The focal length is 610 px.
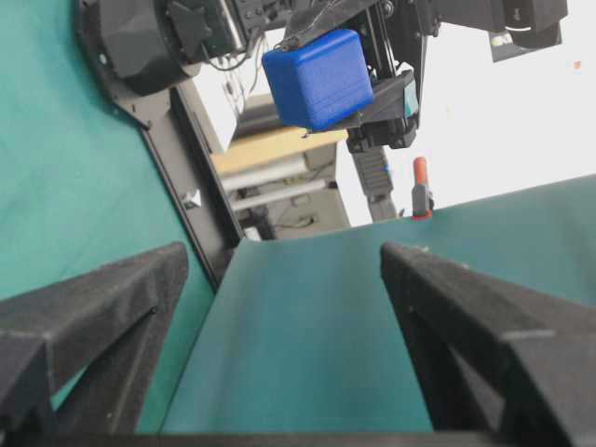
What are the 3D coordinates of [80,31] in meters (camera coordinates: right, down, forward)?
(-0.224, -0.212, 0.636)

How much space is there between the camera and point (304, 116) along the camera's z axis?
30.2 cm

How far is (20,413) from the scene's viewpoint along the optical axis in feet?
0.258

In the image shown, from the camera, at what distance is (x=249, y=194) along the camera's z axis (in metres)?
2.279

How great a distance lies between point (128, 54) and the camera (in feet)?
2.222

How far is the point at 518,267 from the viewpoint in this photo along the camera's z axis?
0.731 m

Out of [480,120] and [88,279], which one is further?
[480,120]

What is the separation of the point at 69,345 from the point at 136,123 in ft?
2.250

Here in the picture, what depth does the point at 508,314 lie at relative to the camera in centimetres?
9.7

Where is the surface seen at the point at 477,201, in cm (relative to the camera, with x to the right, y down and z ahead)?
(27.0, -4.6, 89.4)

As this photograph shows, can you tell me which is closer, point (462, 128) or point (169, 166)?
point (169, 166)

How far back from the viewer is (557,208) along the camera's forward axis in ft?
2.666

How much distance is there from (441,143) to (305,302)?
178.6 centimetres

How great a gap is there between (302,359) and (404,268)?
1.902 feet

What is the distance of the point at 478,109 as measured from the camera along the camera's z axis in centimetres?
235.4

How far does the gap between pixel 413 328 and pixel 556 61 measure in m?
2.410

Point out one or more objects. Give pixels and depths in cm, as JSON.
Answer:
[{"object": "orange-handled clamp", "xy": [421, 186], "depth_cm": 93.0}, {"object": "black frame rail", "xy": [190, 199], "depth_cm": 82.4}]

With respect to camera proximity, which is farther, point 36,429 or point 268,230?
point 268,230
